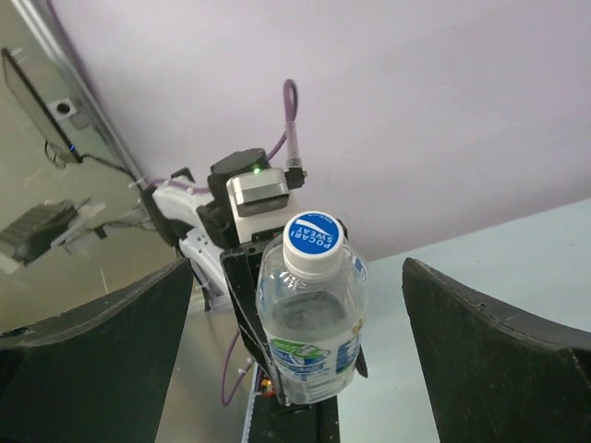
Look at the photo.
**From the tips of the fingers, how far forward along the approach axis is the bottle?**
1.2 centimeters

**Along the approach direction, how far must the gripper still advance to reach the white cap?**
2.9 centimeters

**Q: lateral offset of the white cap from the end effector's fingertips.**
Right: 0.8 centimeters

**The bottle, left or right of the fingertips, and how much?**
Right: 0.7 centimeters

